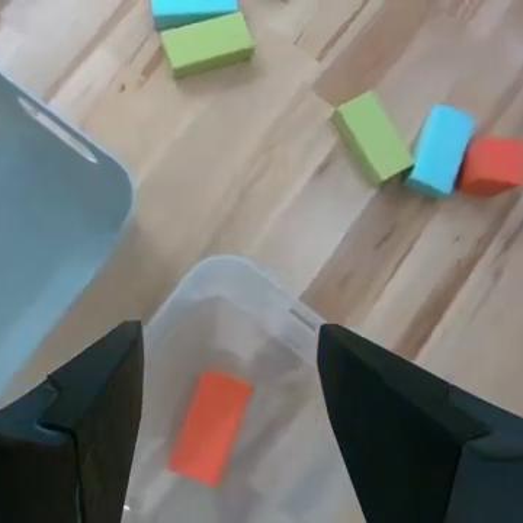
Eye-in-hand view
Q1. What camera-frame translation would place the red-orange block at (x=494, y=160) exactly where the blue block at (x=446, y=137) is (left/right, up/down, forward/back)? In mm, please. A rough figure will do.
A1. left 24, up 20, forward 16

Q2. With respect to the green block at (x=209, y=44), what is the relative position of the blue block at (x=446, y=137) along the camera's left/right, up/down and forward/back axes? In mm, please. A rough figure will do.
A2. right 167, down 65, back 0

